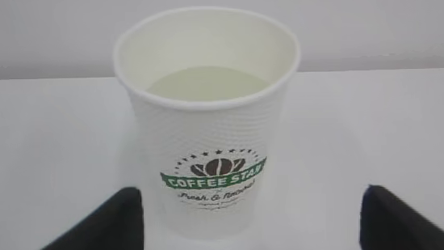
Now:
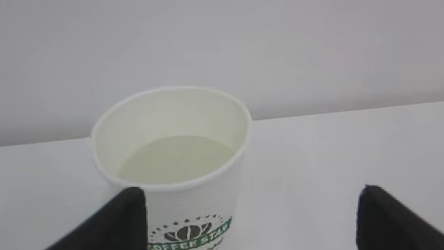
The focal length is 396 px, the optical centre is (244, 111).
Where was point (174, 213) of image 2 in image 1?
[205, 140]
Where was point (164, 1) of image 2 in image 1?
out of view
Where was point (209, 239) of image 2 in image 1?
[240, 179]
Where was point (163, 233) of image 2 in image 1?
[190, 165]
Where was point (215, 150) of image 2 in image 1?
[253, 83]
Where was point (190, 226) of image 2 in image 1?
[221, 160]
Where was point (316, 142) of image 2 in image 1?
[357, 100]
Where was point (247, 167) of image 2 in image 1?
[279, 120]
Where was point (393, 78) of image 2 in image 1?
out of view
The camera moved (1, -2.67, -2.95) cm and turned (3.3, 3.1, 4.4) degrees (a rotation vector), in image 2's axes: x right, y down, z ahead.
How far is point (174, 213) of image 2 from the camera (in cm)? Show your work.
Match in image 1: (205, 140)
Lens distortion: small
With the camera's turn undone = (205, 140) rotated by (-3.3, -3.1, -4.4) degrees = (186, 167)
Parallax in y = 167 - 213 = -46 px
Pixels from centre = 167 - 111 = 56 px
Depth = (focal length * move down - pixels from centre * move ahead) / parallax = (396 * (-2.67) - 56 * (-2.95)) / (-46) = (-1057.32 - (-165.2)) / (-46) = -892.12 / (-46) = 19.4 cm
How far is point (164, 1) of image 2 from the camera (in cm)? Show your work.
Match in image 1: out of view, so can't triangulate
Estimated depth: about 34.5 cm
